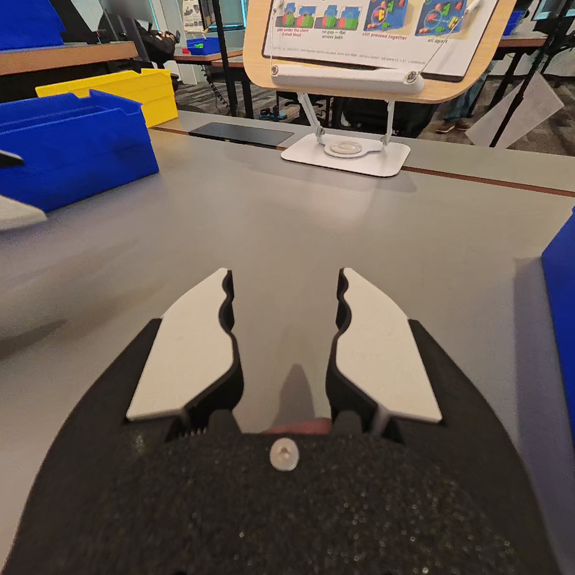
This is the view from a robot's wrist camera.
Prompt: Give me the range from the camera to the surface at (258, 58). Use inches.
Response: 14.8 in

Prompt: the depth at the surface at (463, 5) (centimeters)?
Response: 27.2 cm

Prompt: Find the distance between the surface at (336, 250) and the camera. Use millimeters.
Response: 285 mm

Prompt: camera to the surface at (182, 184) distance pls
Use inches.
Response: 16.3 in

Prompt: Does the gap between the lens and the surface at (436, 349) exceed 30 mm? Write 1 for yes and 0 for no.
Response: 1

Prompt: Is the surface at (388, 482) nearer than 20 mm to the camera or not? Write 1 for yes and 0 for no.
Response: 0

